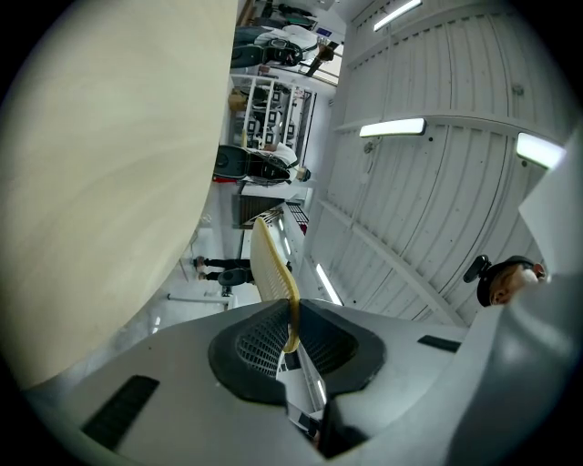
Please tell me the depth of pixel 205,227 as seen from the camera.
That's 2.43 metres.

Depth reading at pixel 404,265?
Depth: 1.57 metres.

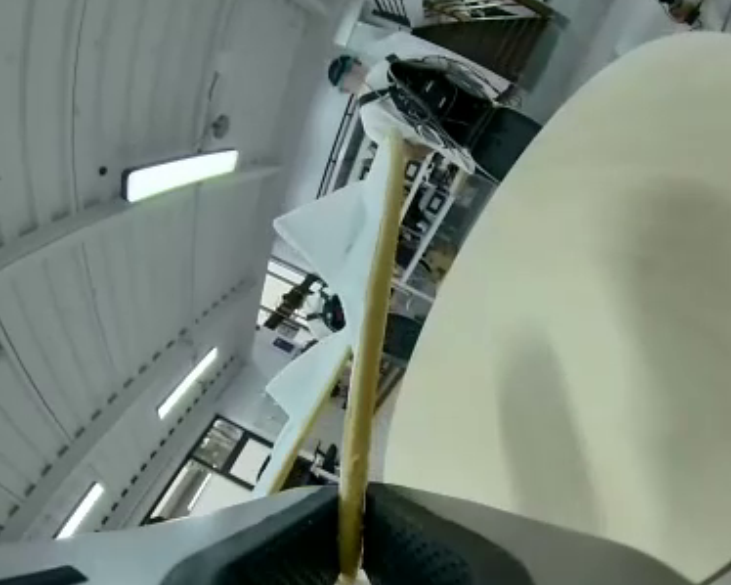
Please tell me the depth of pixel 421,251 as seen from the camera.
That's 3.55 metres.

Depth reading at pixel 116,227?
Depth: 1.90 metres.

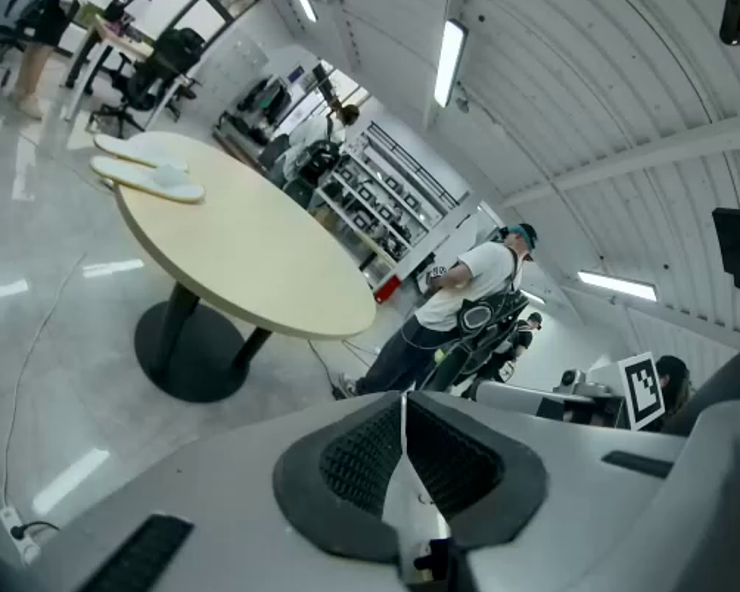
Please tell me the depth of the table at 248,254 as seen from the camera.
That's 0.53 metres.

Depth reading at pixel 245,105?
Depth: 3.89 metres.

